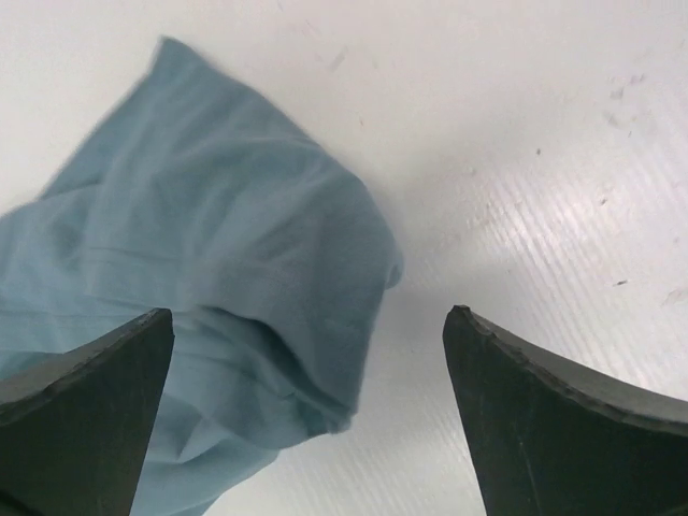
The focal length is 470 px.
dist the surface at [450, 102] to the surface at [67, 82]? -> 23.6 cm
I'd like the distance from the camera to the surface at [109, 429]. -> 9.9 cm
Tell me the distance from the camera to the surface at [256, 477]. -> 26.2 cm
Need to know how much deeper the surface at [67, 82] is than the surface at [423, 338]. -> 4.2 cm
Which one's nearer, the surface at [683, 404] or the surface at [450, 102]? -> the surface at [683, 404]
